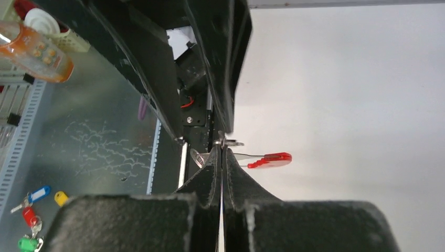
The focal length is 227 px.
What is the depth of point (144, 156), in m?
0.52
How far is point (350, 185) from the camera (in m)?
0.46
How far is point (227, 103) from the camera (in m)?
0.14
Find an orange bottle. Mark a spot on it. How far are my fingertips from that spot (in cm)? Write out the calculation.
Where the fingertips would meet: at (221, 151), depth ≈ 14.9 cm
Orange bottle: at (36, 50), depth ≈ 50.3 cm
Ahead = object depth - fingertip depth = 50.3 - 14.9 = 35.4 cm
Right of the fingertips ≈ -42.0 cm
Down from the fingertips ≈ -18.7 cm
Distance = sqrt(ahead^2 + right^2 + down^2) = sqrt(35.4^2 + (-42.0)^2 + (-18.7)^2) = 58.0 cm
